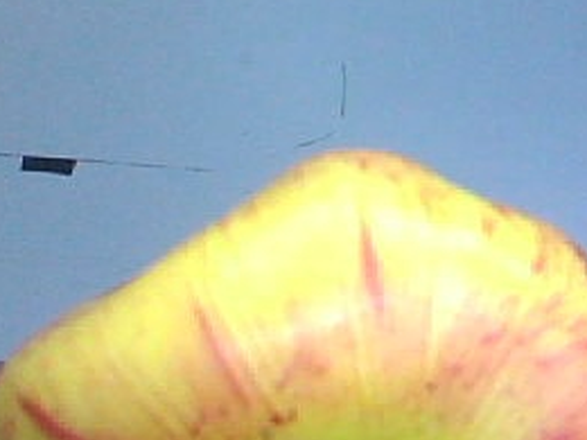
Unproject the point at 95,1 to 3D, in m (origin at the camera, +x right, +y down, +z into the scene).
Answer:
(-0.264, -0.293, 1.492)

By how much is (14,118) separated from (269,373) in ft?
4.407

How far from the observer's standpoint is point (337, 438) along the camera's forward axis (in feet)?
0.337

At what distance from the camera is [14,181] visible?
4.404ft

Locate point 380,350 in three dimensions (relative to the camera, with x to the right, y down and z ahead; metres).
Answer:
(0.008, 0.012, 0.103)

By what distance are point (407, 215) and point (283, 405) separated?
2.2cm

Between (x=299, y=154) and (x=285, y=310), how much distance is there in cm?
125.3

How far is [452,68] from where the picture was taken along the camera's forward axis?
140.6 cm

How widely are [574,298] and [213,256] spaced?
35 mm

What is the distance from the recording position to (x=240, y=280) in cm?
10.5

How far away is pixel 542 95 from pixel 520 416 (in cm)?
131.7

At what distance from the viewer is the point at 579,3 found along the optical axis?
1.453 m

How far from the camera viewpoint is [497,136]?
4.416ft

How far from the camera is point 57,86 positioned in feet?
4.653

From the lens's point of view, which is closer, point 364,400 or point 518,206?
point 364,400

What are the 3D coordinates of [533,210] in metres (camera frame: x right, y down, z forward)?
(0.281, -0.010, 1.292)

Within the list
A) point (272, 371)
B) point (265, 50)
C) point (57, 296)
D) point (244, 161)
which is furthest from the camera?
point (265, 50)

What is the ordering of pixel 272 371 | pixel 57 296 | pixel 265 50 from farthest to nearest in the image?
pixel 265 50 > pixel 57 296 > pixel 272 371

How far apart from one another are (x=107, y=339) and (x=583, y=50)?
138.1 cm

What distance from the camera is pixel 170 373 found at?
103 millimetres

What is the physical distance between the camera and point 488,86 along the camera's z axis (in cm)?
138.8

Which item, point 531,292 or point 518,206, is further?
point 518,206

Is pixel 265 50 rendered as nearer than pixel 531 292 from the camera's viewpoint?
No
